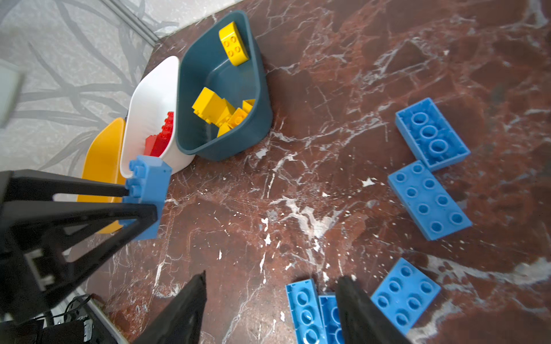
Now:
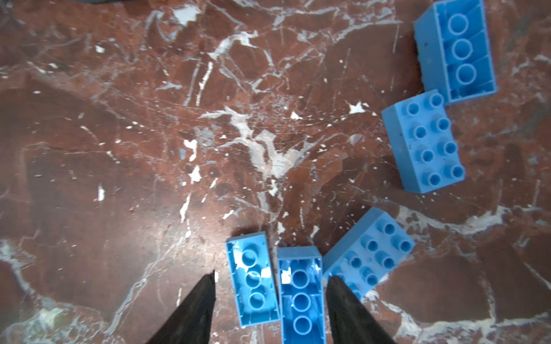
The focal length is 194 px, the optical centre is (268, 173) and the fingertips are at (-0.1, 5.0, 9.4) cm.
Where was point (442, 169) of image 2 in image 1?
[443, 218]
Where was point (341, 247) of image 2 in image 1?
[374, 292]
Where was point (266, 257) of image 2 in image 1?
[315, 300]
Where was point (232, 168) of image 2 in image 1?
[289, 233]
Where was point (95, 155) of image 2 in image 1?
[219, 232]
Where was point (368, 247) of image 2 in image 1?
[390, 289]
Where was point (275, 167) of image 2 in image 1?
[316, 230]
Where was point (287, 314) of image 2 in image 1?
out of view
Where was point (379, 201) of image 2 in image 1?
[405, 252]
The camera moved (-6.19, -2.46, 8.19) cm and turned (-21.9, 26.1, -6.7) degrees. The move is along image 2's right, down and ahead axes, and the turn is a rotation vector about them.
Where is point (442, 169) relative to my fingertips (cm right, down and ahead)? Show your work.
Same point in image 1: (443, 218)
Lens distortion: small
Corrected for the turn = (443, 218) rotated by (21.9, -26.1, 6.7) degrees = (320, 151)
Shift in x = 320 - 442 = -122 px
Pixels from centre = 320 - 268 = 52 px
Depth = (focal length * move right - pixels from centre * move ahead) / shift = (194 * (-6.19) - 52 * 8.19) / (-122) = (-1200.86 - 425.88) / (-122) = -1626.74 / (-122) = 13.3 cm
Right of the camera = (x - centre x) * depth / focal length = (442 - 268) * 13.3 / 194 = 11.9 cm
Down from the camera = (y - centre y) * depth / focal length = (169 - 173) * 13.3 / 194 = -0.3 cm
From the fingertips = (right, down, depth) - fingertips = (11.9, -0.3, 13.3) - (-0.1, 5.0, 9.4) = (12.0, -5.3, 3.9) cm
Between the fingers? no
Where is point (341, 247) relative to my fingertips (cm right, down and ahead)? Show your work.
Same point in image 1: (374, 292)
Lens distortion: small
Corrected for the turn = (374, 292) rotated by (21.9, -26.1, 6.7) degrees = (262, 203)
Shift in x = 262 - 341 = -79 px
Pixels from centre = 262 - 268 = -6 px
Depth = (focal length * move right - pixels from centre * move ahead) / shift = (194 * (-6.19) - (-6) * 8.19) / (-79) = (-1200.86 - (-49.14)) / (-79) = -1151.72 / (-79) = 14.6 cm
Right of the camera ≈ 5.5 cm
Down from the camera ≈ 5.2 cm
From the fingertips = (right, down, depth) - fingertips = (5.5, 5.2, 14.6) - (-0.1, 5.0, 9.4) = (5.6, 0.2, 5.2) cm
Between the fingers? no
